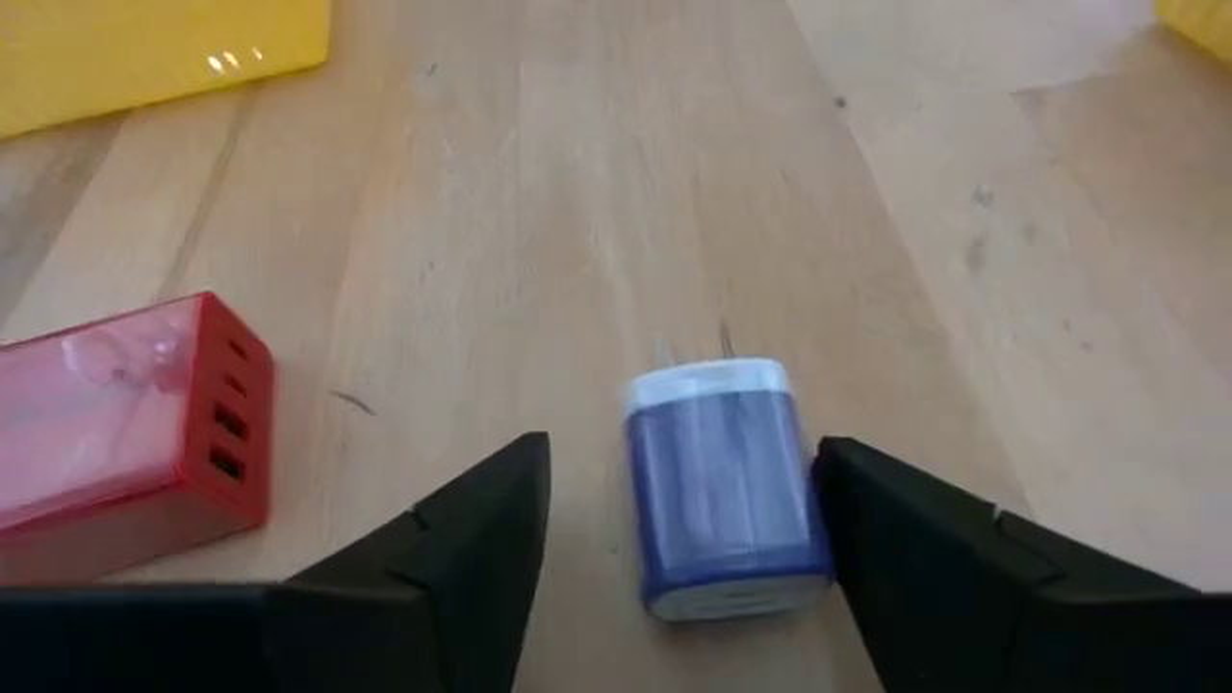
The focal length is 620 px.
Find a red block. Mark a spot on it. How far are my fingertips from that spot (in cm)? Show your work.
Where the fingertips would meet: at (680, 456), depth ≈ 10.9 cm
Red block: at (135, 391), depth ≈ 9.2 cm
Ahead = object depth - fingertip depth = 9.2 - 10.9 = -1.7 cm
Right of the fingertips ≈ -8.3 cm
Down from the fingertips ≈ -1.2 cm
Straight-line distance = sqrt(ahead^2 + right^2 + down^2) = sqrt((-1.7)^2 + (-8.3)^2 + (-1.2)^2) = 8.6 cm
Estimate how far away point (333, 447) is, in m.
0.109
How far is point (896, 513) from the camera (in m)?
0.078
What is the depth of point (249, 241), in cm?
13.8
